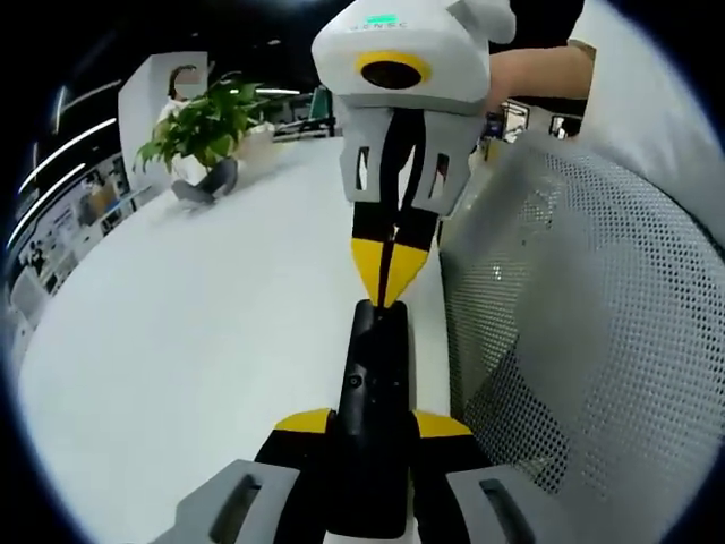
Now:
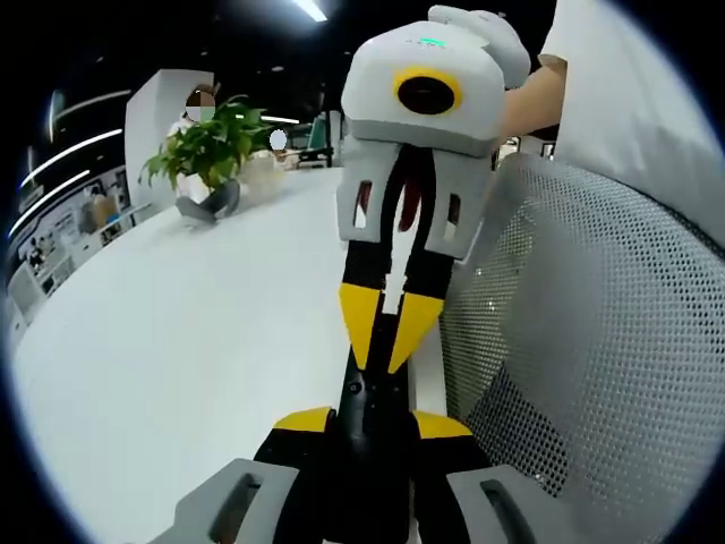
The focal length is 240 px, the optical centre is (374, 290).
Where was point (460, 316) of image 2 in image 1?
[464, 298]
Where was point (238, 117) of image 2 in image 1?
[232, 93]
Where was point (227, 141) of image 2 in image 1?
[221, 119]
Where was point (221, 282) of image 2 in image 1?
[221, 266]
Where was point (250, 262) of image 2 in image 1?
[250, 242]
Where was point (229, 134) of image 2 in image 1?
[223, 112]
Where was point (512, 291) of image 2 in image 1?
[519, 277]
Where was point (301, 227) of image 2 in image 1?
[302, 202]
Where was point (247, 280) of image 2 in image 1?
[247, 262]
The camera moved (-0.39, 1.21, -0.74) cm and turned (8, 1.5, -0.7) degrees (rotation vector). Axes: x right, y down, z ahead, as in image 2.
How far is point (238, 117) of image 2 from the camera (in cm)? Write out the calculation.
Match in image 1: (232, 93)
Lens distortion: too large to triangulate
Depth by eye ≈ 41.1 cm
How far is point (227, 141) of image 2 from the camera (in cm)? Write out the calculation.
Match in image 1: (221, 119)
Lens distortion: too large to triangulate
Depth by eye ≈ 40.3 cm
